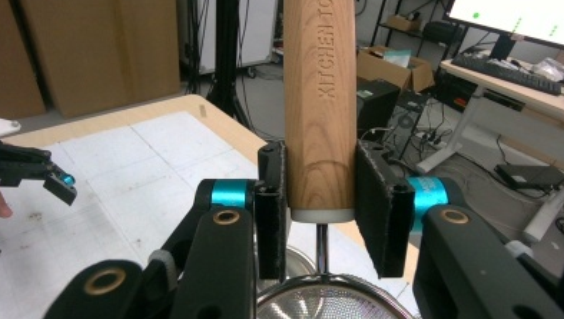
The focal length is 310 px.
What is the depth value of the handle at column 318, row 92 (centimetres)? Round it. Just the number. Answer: 10
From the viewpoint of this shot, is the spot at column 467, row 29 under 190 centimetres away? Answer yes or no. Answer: no
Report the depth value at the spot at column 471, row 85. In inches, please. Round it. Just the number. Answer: 100
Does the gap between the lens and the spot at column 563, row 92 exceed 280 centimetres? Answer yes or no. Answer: no
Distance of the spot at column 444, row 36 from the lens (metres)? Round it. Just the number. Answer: 2.61
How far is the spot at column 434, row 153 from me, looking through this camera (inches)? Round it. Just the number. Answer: 74
